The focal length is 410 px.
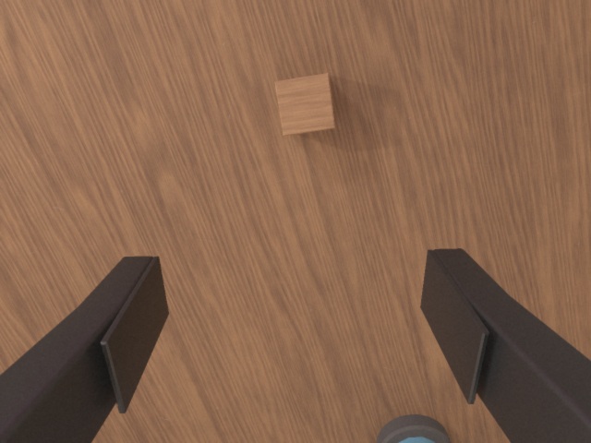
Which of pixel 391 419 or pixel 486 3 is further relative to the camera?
pixel 391 419

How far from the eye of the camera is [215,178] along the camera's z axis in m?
0.414

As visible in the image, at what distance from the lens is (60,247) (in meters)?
0.445

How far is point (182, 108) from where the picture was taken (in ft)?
1.292

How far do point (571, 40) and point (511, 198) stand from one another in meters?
0.149

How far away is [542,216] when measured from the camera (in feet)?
1.353

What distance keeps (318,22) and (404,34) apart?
7.8 cm

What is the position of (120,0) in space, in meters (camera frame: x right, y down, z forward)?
(-0.158, -0.199, 0.367)

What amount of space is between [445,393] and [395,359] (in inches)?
3.05

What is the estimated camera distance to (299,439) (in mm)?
514

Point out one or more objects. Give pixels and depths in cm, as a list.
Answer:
- block (305, 104): 34.4 cm

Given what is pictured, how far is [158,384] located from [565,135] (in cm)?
52.1

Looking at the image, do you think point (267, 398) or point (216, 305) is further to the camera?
point (267, 398)

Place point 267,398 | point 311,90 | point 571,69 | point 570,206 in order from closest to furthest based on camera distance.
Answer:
1. point 311,90
2. point 571,69
3. point 570,206
4. point 267,398

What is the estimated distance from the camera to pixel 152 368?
490 millimetres

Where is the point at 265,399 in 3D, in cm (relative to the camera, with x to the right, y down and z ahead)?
(-3.7, 21.7, 49.7)

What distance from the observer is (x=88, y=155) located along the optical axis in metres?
0.412

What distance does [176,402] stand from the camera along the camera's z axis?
0.504 m
